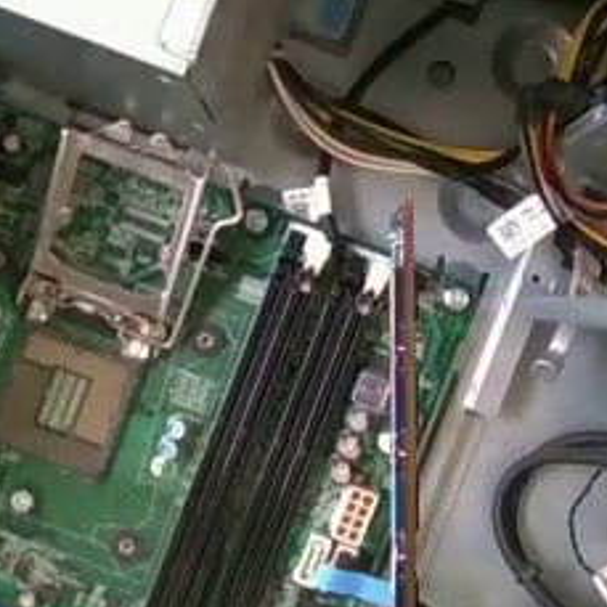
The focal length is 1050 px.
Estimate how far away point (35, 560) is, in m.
0.35
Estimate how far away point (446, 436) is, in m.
0.37
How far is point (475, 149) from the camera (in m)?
0.36
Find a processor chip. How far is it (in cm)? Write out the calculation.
Pixel: (62, 401)
Endpoints: (7, 384), (120, 421)
Size in pixels = √((120 − 7)² + (421 − 384)²) = 119 px
Real size ≈ 4.0 cm
Distance = focal length × real size ÷ size in pixels = 1050 × 4.0 ÷ 119 = 35.3 cm
